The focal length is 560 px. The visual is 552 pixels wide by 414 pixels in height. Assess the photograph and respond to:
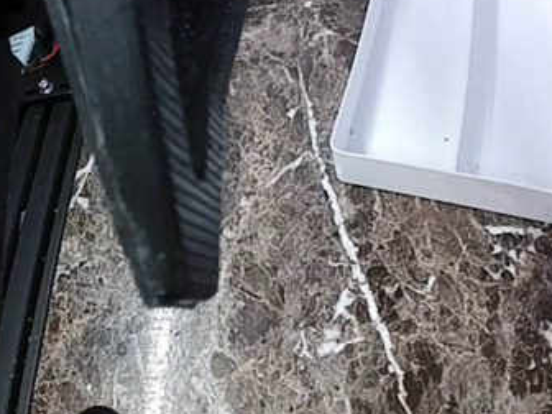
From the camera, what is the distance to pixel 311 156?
0.398 m

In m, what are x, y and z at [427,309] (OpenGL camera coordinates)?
(0.093, -0.061, -0.331)

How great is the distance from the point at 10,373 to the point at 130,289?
0.344 feet

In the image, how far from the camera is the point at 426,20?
0.444 m

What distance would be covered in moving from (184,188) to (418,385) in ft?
0.927

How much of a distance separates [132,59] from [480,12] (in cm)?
45.0

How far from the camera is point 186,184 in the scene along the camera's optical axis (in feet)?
0.211

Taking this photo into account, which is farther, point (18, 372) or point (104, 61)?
point (18, 372)

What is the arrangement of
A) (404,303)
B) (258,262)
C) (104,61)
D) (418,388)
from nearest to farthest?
1. (104,61)
2. (418,388)
3. (404,303)
4. (258,262)

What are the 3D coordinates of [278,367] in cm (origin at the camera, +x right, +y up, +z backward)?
(0.3, -9.5, -32.8)

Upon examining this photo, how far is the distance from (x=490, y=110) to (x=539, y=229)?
0.314 feet

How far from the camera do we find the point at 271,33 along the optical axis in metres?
0.468

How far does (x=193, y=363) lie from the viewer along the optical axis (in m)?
0.336

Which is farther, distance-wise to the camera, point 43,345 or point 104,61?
point 43,345

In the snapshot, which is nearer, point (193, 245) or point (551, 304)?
point (193, 245)

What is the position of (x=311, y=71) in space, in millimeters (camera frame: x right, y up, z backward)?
(30, 106, -438)

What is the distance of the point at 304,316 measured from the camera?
341 mm

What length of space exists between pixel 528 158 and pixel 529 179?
0.055 feet

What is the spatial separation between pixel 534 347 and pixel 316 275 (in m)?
0.144

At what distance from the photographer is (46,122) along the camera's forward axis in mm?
462

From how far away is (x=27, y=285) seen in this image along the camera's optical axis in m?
0.380

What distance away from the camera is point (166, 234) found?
6.2 centimetres

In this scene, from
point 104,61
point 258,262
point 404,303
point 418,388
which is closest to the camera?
point 104,61
